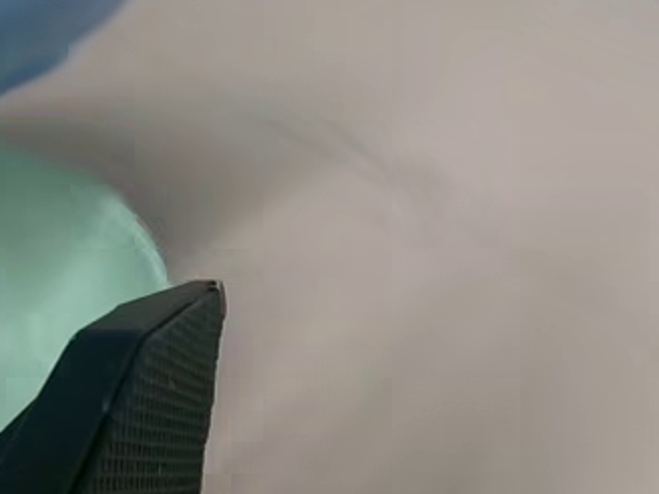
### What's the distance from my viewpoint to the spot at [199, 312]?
3.7 in

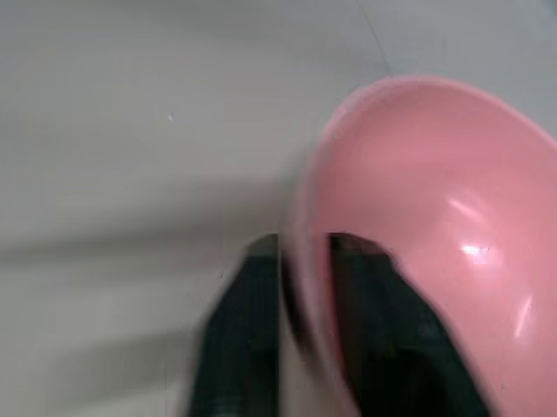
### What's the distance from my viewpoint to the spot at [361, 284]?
2.7 in

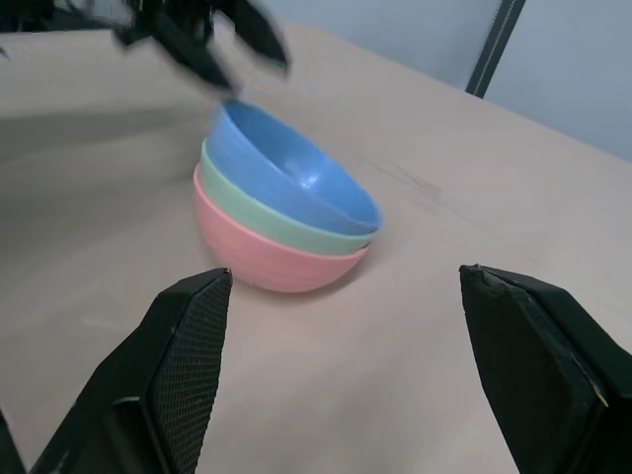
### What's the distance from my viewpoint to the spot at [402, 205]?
15.7 in

